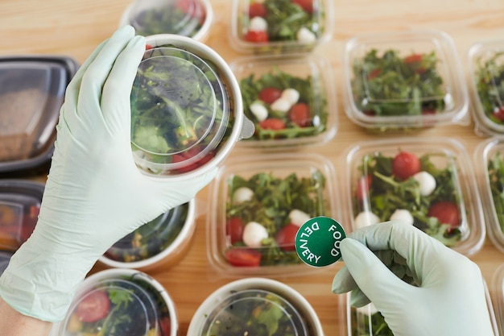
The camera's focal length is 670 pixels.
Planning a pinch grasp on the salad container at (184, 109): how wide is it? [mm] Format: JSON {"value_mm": 138}
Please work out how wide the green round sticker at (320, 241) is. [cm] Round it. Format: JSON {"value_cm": 5}
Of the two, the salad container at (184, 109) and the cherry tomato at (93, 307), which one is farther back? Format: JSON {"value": "cherry tomato"}
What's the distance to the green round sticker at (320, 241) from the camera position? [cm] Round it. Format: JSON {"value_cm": 67}
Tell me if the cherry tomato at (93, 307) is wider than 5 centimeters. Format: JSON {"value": false}
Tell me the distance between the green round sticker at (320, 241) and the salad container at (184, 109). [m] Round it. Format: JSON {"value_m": 0.19}
